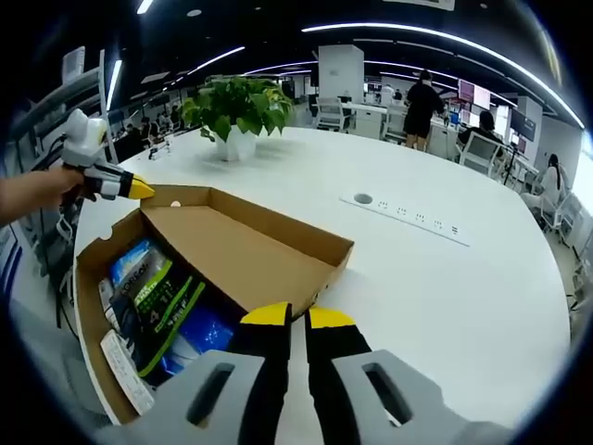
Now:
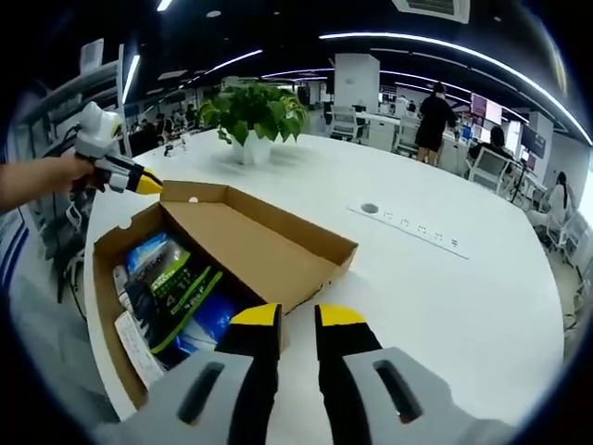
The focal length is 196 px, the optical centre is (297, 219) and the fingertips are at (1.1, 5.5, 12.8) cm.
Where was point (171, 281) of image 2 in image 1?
[154, 294]
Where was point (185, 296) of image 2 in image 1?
[168, 311]
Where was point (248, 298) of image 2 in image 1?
[234, 310]
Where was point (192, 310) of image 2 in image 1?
[176, 327]
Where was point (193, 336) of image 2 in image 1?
[181, 354]
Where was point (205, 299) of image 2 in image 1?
[189, 314]
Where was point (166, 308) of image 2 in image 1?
[150, 325]
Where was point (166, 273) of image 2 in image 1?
[148, 286]
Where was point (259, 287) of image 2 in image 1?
[244, 298]
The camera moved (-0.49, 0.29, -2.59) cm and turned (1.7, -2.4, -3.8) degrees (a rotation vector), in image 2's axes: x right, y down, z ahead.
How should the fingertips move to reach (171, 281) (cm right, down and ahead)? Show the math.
Same point in image 1: (154, 294)
Lens distortion: too large to triangulate
Estimated depth ≈ 19.1 cm
Right of the camera ≈ -15.0 cm
Down from the camera ≈ 7.5 cm
Offset = (right, down, depth) - fingertips = (-15.0, 7.5, 19.1) - (1.1, 5.5, 12.8) = (-16.1, 2.0, 6.3) cm
Would the fingertips close on that exact spot? no
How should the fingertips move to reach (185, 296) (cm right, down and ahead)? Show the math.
Same point in image 1: (168, 311)
Lens distortion: too large to triangulate
Estimated depth ≈ 16.9 cm
Right of the camera ≈ -11.6 cm
Down from the camera ≈ 8.1 cm
Offset = (right, down, depth) - fingertips = (-11.6, 8.1, 16.9) - (1.1, 5.5, 12.8) = (-12.7, 2.6, 4.1) cm
Would the fingertips close on that exact spot? no
